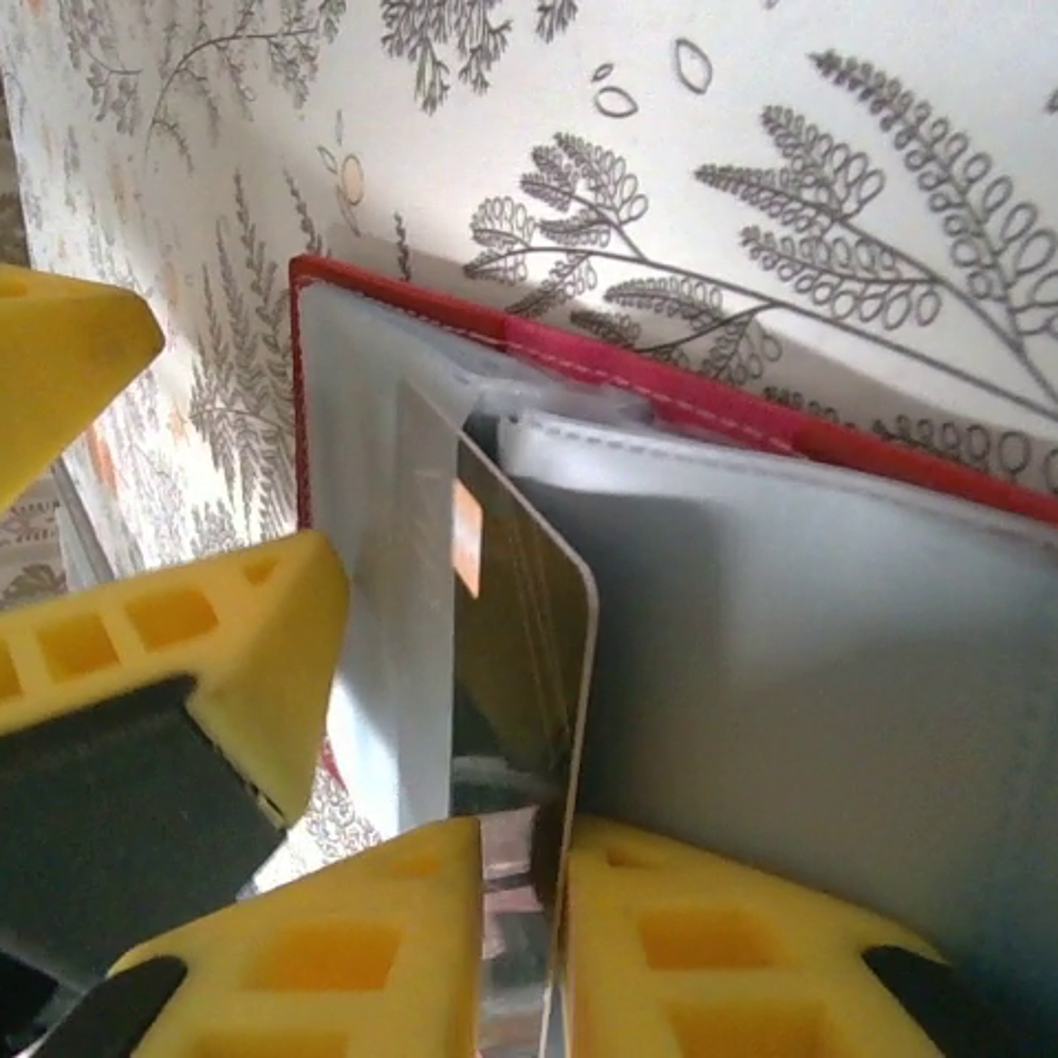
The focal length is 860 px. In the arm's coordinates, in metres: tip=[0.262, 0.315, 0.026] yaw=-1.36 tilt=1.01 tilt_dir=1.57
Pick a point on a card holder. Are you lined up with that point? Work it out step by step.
Card holder: at (836, 662)
Where the gripper would land if it went straight down: (522, 856)
Gap right in the picture: about 0.030 m
Gap up in the picture: about 0.031 m
Picture right, in the arm's axes = (cos(yaw), sin(yaw)) = (cos(-1.36), sin(-1.36)) = (0.209, -0.978)
Picture up, in the arm's axes = (-sin(yaw), cos(yaw)) = (0.978, 0.209)
Move = gap right * picture right + gap up * picture up = 0.030 * (0.209, -0.978) + 0.031 * (0.978, 0.209) = (0.037, -0.023) m
Goal = tip + move = (0.262, 0.315) + (0.037, -0.023) = (0.299, 0.292) m
Length of the move = sqrt(0.037^2 + (-0.023)^2) = 0.044 m
Lined up (within 0.02 m)? 0.044 >= 0.02, so no
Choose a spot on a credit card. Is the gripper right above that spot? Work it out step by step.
Credit card: at (521, 638)
Where the gripper would land if it went straight down: (522, 856)
Gap right in the picture: about 0.000 m
Gap up in the picture: about 0.025 m
Picture right, in the arm's axes = (cos(yaw), sin(yaw)) = (cos(-1.36), sin(-1.36)) = (0.209, -0.978)
Picture up, in the arm's axes = (-sin(yaw), cos(yaw)) = (0.978, 0.209)
Move = gap right * picture right + gap up * picture up = 0.000 * (0.209, -0.978) + 0.025 * (0.978, 0.209) = (0.024, 0.005) m
Goal = tip + move = (0.262, 0.315) + (0.024, 0.005) = (0.286, 0.320) m
Length of the move = sqrt(0.024^2 + 0.005^2) = 0.025 m
Lined up (within 0.02 m)? 0.025 >= 0.02, so no
